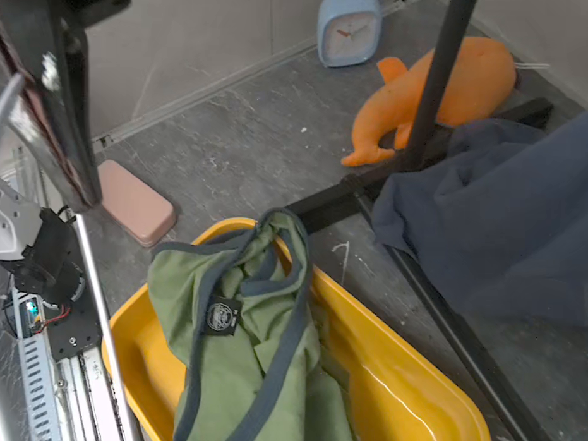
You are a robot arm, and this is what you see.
- please estimate depth for the point at [32, 253]
Give it in meters. A rough figure will do. Digits only.
= 0.43
- farther from camera: the point at [107, 0] than the point at [255, 159]? Reply YES or NO.
= NO
- dist the point at [541, 75] to the point at [32, 253]? Give it in meters. A rough figure will do. Digits only.
= 0.75
- Check: the point at [350, 236] nearer than 0.24 metres to camera? Reply YES or NO.
= NO
- What is the depth value of the point at [541, 75]? Give it in meters. A rough figure will do. Digits only.
= 0.75
- Of the point at [533, 302] and the point at [438, 13], which one is farther from the camera?
= point at [438, 13]
